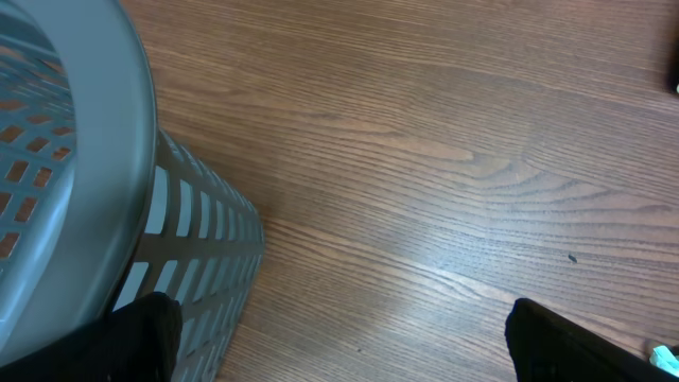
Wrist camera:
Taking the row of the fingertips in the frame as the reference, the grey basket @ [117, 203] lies above it.
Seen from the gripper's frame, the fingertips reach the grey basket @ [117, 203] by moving 5.1 cm left, 3.5 cm up and 0.1 cm back.
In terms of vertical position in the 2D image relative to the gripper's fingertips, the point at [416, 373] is further down.
